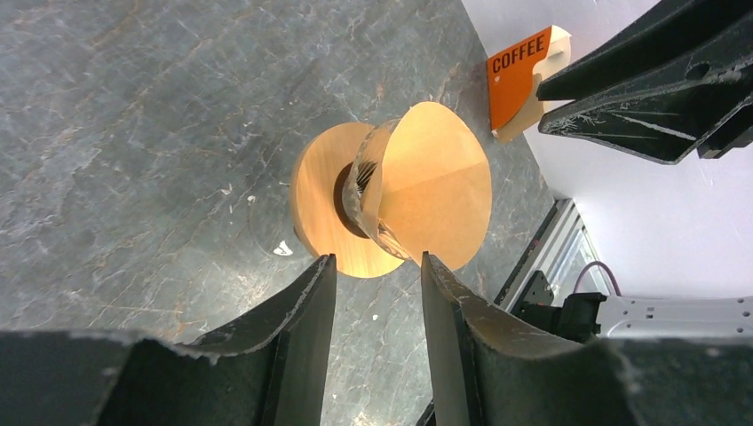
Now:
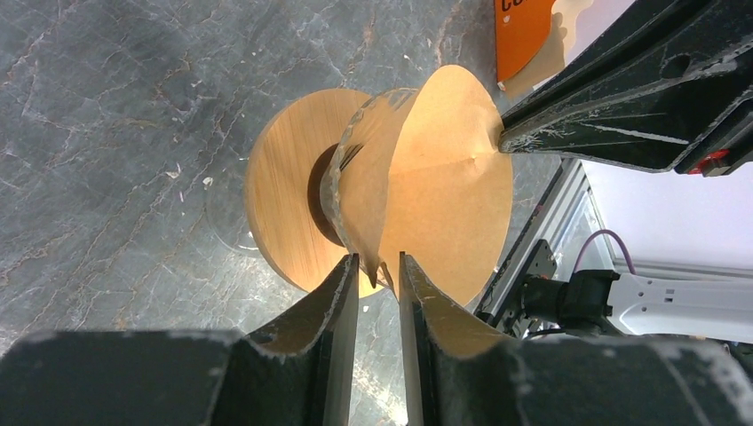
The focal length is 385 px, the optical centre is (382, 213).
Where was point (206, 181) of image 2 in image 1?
[250, 198]
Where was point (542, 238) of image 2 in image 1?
[538, 269]
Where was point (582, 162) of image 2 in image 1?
[575, 203]
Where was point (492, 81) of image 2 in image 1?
[486, 129]
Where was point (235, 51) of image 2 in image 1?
[277, 101]
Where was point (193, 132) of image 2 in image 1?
[242, 160]
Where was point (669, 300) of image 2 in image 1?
[650, 316]
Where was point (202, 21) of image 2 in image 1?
[254, 79]
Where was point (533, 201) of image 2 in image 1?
[528, 235]
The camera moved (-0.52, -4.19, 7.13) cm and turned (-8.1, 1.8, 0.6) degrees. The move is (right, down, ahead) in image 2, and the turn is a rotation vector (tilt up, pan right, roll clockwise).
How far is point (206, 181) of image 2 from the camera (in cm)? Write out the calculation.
In image 1: (250, 198)
Lens distortion: small
Without the rotation = (250, 198) rotated by (8.1, -1.8, -0.6) degrees = (234, 144)
Shift in y = 144 - 181 = -37 px
Pixels from centre = 144 - 213 = -69 px
Depth = (focal length × move down - pixels from centre × move ahead) / shift = (385 × (-4.19) - (-69) × 7.13) / (-37) = (-1613.15 - (-491.97)) / (-37) = -1121.18 / (-37) = 30.3 cm
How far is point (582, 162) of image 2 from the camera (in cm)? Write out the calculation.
In image 1: (575, 203)
Lens distortion: small
Without the rotation = (575, 203) rotated by (8.1, -1.8, -0.6) degrees = (562, 147)
Shift in x = 562 - 582 = -20 px
Pixels from centre = 562 - 382 = 180 px
Depth = (focal length × move right - pixels from centre × move ahead) / shift = (385 × (-0.52) - 180 × 7.13) / (-20) = (-200.2 - 1283.4) / (-20) = -1483.6 / (-20) = 74.2 cm
